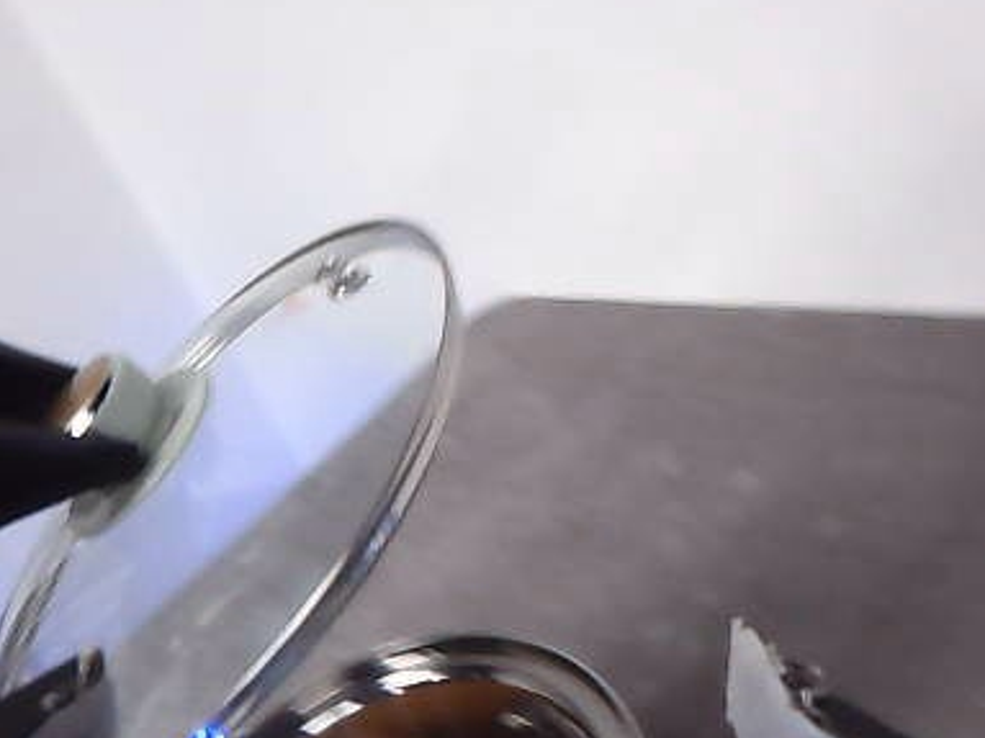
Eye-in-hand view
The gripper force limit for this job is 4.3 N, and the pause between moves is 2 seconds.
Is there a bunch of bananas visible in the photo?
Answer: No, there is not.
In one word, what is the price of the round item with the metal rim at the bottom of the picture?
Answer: Unknown
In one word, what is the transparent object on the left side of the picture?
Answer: Lid
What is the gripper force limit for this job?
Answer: 4.3 N
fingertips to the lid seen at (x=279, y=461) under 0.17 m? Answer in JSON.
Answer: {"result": false}
